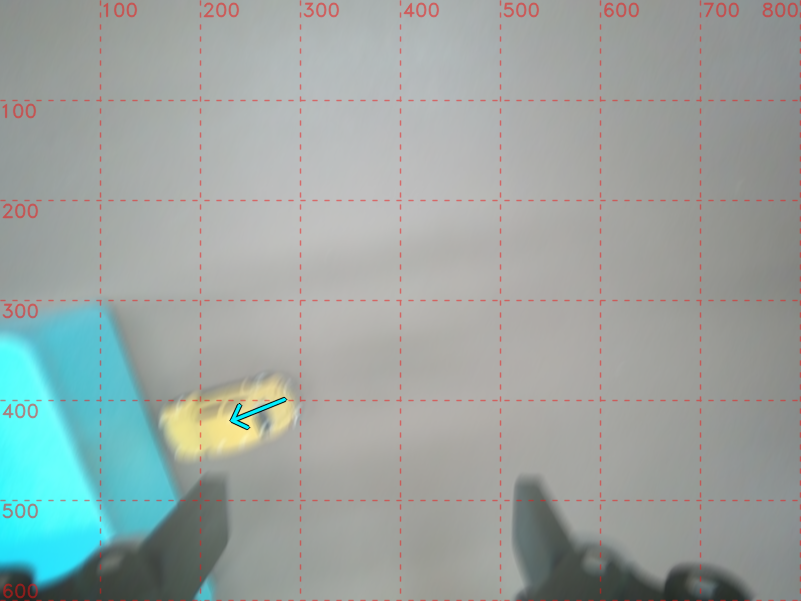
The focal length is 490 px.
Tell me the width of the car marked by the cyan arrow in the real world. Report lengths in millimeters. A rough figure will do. 49mm.
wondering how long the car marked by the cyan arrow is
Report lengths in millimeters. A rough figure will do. 109mm.
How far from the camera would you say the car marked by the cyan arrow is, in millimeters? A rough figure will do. 376mm.
